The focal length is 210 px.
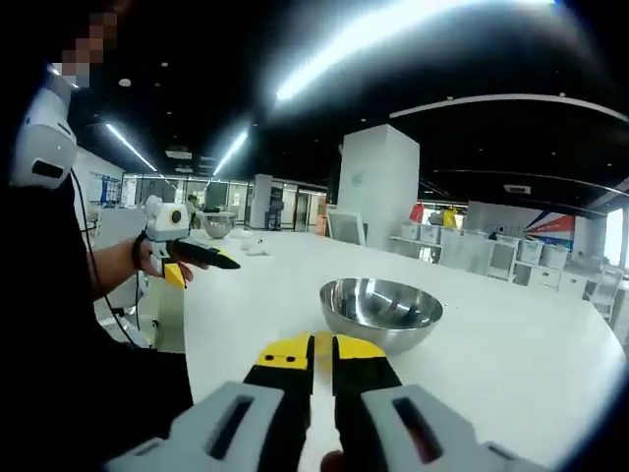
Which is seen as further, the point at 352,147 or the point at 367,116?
the point at 352,147

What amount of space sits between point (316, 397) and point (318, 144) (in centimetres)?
496.7

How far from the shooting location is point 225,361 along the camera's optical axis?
0.227 metres

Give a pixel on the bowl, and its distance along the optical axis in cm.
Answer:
(381,313), 34.9 cm

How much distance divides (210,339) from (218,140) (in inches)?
213.32

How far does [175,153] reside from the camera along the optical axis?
4.893 metres

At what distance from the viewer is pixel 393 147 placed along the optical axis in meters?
3.064

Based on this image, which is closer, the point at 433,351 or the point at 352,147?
the point at 433,351

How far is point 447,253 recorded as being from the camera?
2211 millimetres

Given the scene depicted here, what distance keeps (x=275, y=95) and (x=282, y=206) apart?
3.972m

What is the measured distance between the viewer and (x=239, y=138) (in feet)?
14.006

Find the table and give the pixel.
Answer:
(511, 364)

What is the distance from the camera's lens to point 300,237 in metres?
1.709

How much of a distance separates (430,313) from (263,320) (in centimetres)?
30.2

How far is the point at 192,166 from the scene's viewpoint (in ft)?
18.412

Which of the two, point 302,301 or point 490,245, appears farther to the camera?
point 490,245

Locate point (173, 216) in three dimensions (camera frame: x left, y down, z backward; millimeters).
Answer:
(265, -35, -290)

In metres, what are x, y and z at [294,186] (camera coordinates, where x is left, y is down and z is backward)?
(0.971, -1.590, -6.323)

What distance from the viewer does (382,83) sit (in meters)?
2.125
